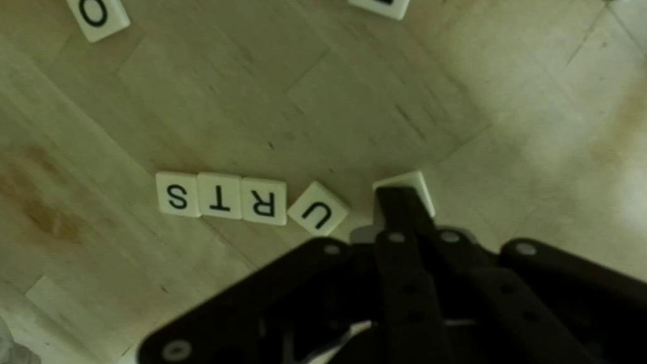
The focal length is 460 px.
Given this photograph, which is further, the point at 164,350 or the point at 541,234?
the point at 541,234

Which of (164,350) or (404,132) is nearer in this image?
(164,350)

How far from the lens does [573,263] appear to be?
11.6 centimetres

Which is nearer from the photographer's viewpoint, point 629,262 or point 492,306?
point 492,306

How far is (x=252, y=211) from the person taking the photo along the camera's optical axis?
0.19m

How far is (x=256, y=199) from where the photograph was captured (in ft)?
0.60

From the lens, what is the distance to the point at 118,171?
0.20 meters

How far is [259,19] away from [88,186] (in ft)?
0.36

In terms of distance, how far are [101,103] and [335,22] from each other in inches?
3.99

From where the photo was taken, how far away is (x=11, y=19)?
6.91 inches

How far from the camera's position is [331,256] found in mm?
117

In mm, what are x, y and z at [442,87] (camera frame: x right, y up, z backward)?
(40, 32, -156)

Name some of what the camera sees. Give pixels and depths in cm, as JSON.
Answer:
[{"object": "desk", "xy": [207, 95], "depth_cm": 17.3}, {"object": "pale tile", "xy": [411, 180], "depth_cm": 17.2}]

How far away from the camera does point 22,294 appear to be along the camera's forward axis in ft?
0.80

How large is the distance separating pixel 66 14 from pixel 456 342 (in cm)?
17.4

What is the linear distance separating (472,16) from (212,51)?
3.53 inches

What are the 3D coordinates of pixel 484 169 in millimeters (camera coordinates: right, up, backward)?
(57, 4, -165)

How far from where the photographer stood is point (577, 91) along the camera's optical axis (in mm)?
148
